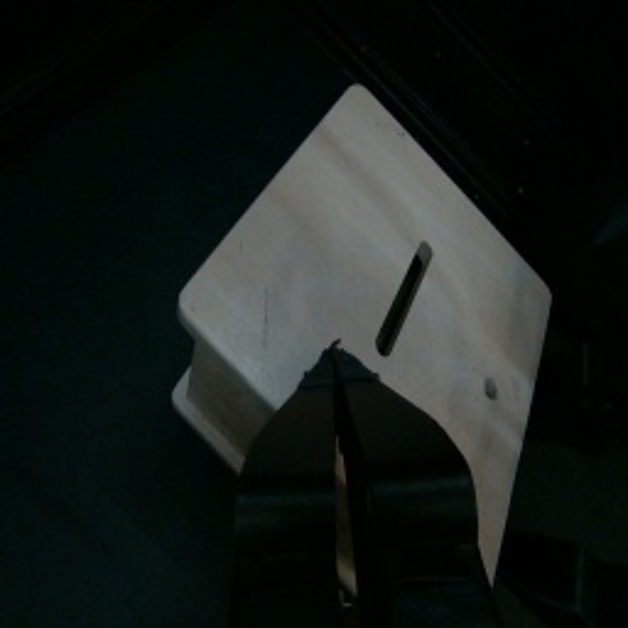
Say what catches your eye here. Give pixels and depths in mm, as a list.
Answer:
- slotted cream panel [369, 271]: 172 mm

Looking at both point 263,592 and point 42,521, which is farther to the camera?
point 42,521

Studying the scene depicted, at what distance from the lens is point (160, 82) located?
0.980 feet

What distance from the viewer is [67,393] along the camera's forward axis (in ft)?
0.70

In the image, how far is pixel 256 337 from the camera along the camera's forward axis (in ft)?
0.48

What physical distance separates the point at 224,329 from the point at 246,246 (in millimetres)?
28

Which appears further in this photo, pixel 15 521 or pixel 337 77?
pixel 337 77

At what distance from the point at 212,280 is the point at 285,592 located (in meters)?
0.10

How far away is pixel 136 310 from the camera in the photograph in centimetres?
24.2

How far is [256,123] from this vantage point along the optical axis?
0.32 metres

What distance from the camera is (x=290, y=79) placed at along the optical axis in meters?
0.35

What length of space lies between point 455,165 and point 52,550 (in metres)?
0.40

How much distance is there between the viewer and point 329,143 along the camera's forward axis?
18.6 centimetres

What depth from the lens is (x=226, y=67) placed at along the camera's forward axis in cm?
32.8

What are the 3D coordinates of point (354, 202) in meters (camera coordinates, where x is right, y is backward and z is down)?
(0.018, -0.181, -0.040)

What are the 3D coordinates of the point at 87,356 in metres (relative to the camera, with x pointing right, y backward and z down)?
(-0.134, -0.224, 0.018)

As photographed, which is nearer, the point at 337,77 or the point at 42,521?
the point at 42,521

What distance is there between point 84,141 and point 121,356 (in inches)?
4.75
